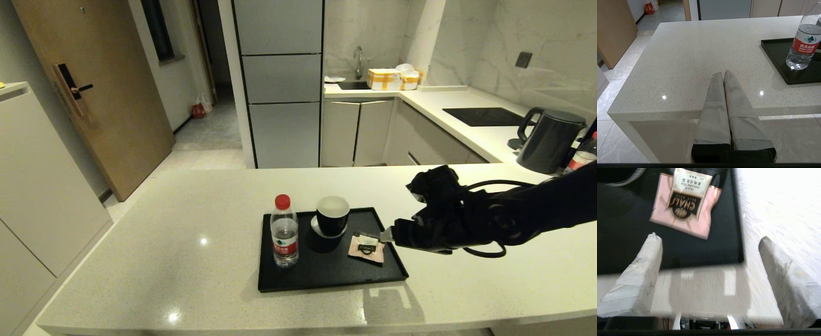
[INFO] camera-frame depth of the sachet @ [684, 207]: 20.4 cm
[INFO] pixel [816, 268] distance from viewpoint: 19.1 cm
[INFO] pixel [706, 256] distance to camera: 21.4 cm
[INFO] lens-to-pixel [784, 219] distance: 18.9 cm
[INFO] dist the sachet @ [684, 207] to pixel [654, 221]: 5.1 cm
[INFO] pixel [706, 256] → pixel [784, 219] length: 11.0 cm
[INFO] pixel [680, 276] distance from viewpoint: 22.9 cm
